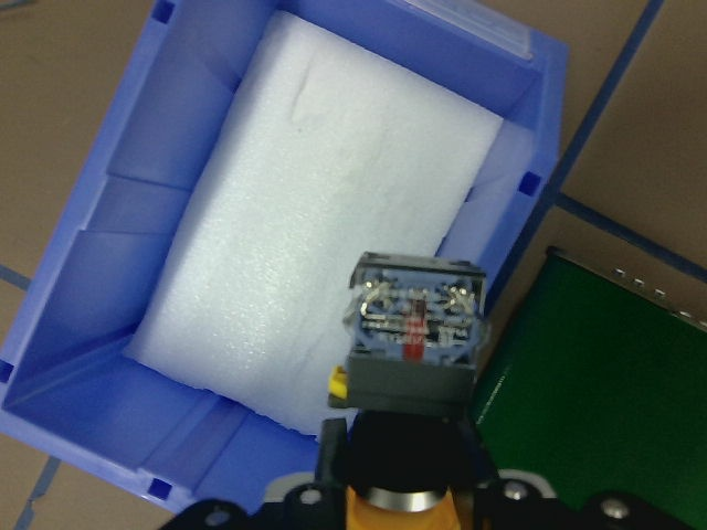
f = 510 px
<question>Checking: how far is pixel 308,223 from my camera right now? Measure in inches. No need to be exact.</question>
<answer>14 inches</answer>
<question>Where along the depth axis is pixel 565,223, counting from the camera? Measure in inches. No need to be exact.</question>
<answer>15 inches</answer>
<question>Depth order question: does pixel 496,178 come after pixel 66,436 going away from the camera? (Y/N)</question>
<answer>Y</answer>
